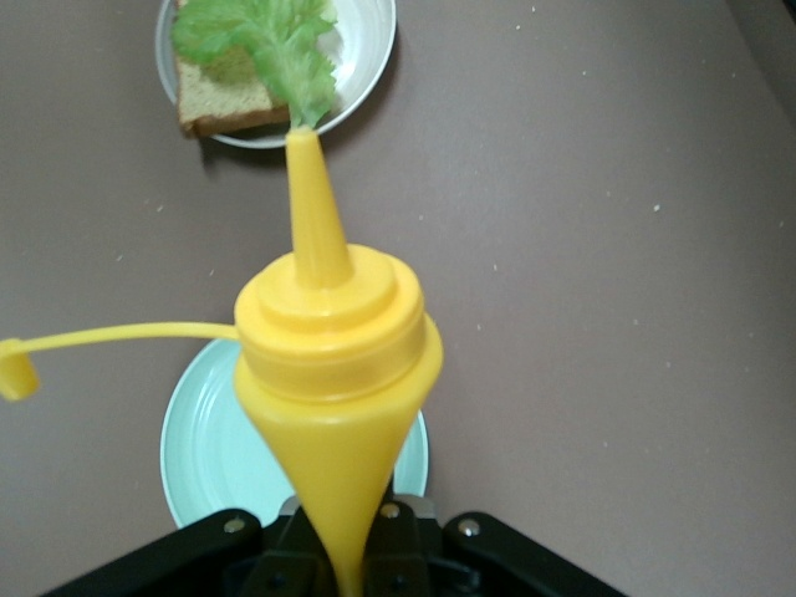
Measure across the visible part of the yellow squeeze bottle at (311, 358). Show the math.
True size ≈ 3.8 cm
Edges: (239, 336), (427, 393)
Apparent size = sqrt((427 - 239)^2 + (393 - 336)^2) = 196 px
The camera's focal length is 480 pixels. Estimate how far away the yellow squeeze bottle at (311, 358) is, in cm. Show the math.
Distance from the camera = focal length * true size / apparent size = 480 * 3.8 / 196 = 9.3 cm
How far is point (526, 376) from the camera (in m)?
0.350
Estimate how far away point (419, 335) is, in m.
0.094
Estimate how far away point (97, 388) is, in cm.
39.1
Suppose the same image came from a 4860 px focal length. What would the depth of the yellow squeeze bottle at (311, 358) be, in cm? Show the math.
Distance from the camera = focal length * true size / apparent size = 4860 * 3.8 / 196 = 94.2 cm
